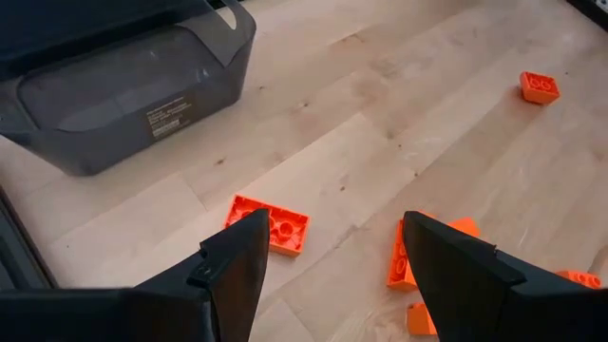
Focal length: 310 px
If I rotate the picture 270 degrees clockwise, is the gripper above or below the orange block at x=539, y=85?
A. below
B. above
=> A. below
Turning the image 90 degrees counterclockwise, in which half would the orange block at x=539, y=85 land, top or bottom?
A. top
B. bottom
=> A. top
